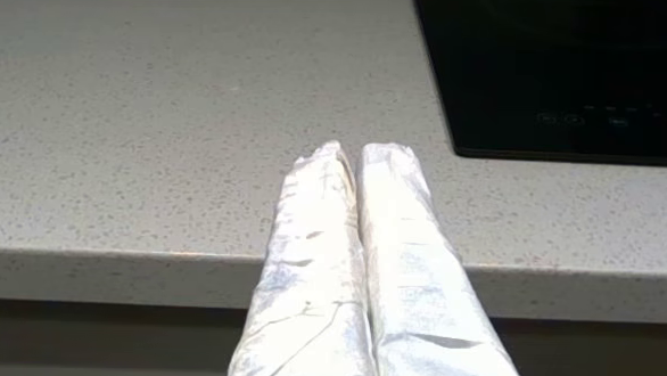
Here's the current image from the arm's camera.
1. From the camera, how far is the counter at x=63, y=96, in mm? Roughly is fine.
536 millimetres
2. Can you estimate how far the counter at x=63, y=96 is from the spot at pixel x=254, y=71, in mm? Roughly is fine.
146 millimetres
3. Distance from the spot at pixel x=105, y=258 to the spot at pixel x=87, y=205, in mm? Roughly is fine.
45 millimetres
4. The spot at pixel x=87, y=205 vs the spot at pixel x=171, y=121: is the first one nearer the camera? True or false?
true
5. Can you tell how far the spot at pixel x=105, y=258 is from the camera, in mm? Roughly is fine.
409 millimetres
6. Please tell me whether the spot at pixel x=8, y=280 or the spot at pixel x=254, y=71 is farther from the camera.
the spot at pixel x=254, y=71
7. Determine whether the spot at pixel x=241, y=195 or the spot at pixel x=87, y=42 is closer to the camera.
the spot at pixel x=241, y=195
